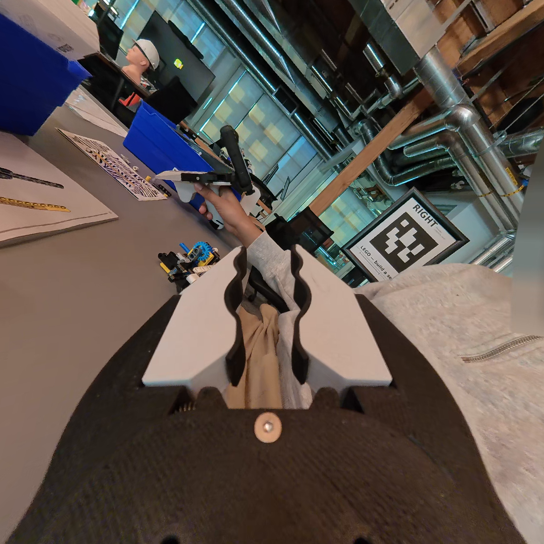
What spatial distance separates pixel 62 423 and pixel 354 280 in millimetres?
899

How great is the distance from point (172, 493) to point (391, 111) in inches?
175.53

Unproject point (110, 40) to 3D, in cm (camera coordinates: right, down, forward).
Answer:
(-192.3, -274.4, 271.1)

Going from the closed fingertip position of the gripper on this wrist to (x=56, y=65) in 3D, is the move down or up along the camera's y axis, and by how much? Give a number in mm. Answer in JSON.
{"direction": "up", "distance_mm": 191}

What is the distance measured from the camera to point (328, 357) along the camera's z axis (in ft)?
0.23

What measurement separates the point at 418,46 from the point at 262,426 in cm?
310.0

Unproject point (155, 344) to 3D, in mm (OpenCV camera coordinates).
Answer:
(-37, 23, 73)

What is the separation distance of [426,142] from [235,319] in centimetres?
332.9

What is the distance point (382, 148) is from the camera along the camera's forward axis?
2.73 meters

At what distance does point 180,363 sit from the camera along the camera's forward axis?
6.8 centimetres

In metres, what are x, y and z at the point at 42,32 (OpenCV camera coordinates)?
(-0.205, -0.215, 0.205)

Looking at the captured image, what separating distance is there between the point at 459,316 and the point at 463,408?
12.1 cm

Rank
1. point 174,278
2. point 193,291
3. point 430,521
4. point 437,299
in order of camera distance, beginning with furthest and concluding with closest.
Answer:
1. point 437,299
2. point 174,278
3. point 193,291
4. point 430,521

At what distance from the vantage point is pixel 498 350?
9.64 inches

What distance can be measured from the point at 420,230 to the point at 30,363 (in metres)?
0.92

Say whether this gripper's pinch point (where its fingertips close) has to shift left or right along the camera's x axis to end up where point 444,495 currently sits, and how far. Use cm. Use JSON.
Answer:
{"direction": "right", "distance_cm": 3.1}

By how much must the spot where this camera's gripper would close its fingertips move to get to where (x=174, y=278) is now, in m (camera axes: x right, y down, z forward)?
(-0.090, 0.021, 0.057)

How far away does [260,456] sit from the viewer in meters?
0.05

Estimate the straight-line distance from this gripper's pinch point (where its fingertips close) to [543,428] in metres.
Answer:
0.26

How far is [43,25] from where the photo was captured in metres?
0.20

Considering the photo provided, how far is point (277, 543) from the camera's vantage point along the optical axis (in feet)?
0.12

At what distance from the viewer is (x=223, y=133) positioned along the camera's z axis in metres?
0.43

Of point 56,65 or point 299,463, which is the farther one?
point 56,65

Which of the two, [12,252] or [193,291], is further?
[12,252]

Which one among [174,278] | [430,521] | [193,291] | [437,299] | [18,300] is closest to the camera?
[430,521]

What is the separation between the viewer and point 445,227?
0.74 metres

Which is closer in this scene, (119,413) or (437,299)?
(119,413)
